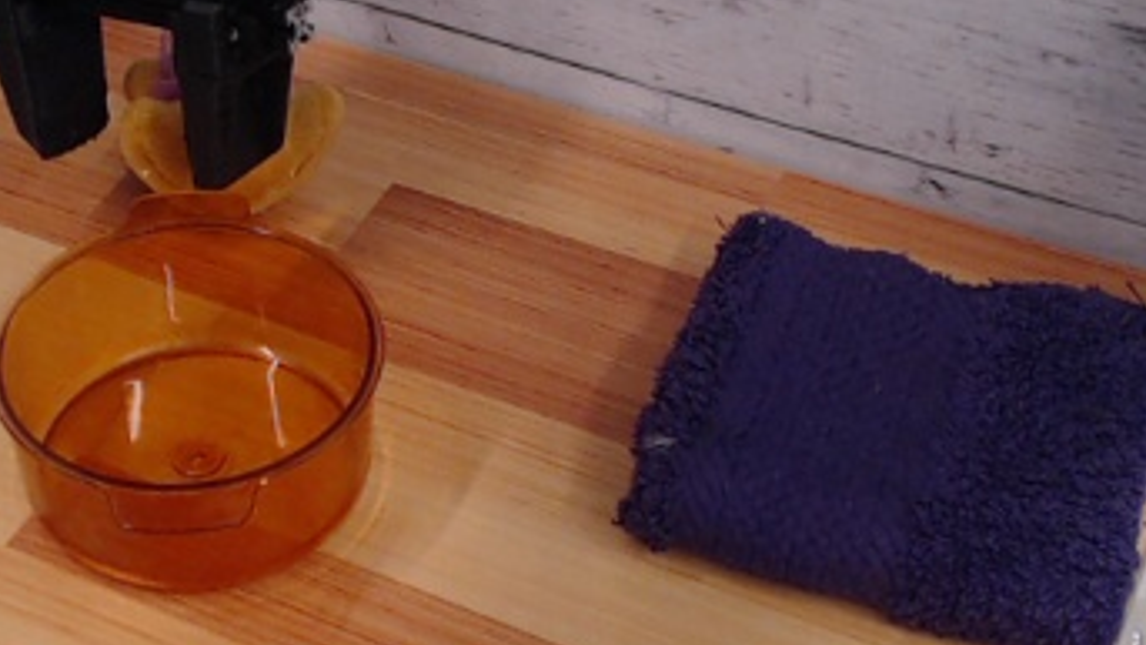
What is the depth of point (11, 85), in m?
0.50
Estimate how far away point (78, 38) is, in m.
0.51
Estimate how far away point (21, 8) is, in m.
0.49
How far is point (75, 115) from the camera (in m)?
0.51
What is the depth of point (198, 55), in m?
0.46
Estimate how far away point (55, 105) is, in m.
0.51
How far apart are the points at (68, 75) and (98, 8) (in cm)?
3.0
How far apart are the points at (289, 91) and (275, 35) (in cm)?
2.8
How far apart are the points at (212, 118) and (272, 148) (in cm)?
2.8
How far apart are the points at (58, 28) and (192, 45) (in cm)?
7.1
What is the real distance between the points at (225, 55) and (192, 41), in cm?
0.9
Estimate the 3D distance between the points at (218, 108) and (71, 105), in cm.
6.4
